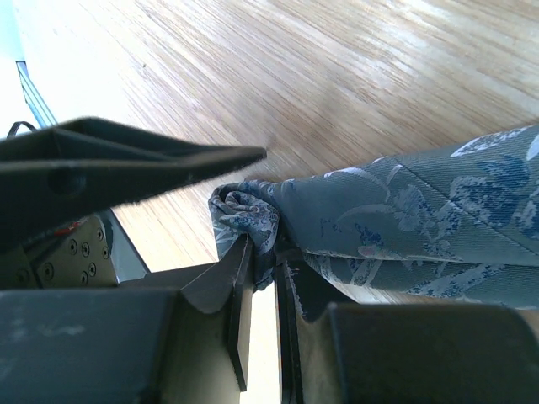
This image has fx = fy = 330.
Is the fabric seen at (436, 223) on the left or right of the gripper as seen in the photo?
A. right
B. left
A
